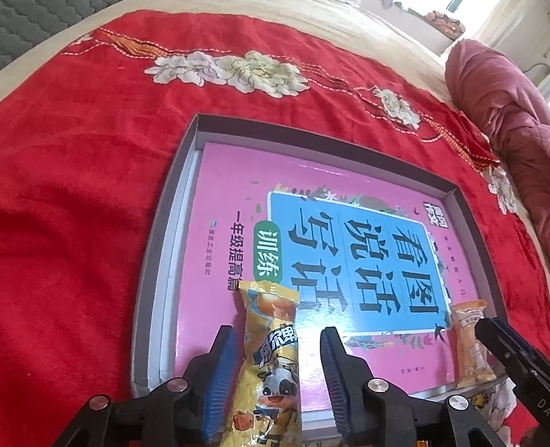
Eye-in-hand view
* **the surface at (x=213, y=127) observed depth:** 9 inches
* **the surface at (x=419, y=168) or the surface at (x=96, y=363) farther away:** the surface at (x=419, y=168)
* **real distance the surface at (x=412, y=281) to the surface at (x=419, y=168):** 5 inches
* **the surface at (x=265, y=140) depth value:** 9 inches
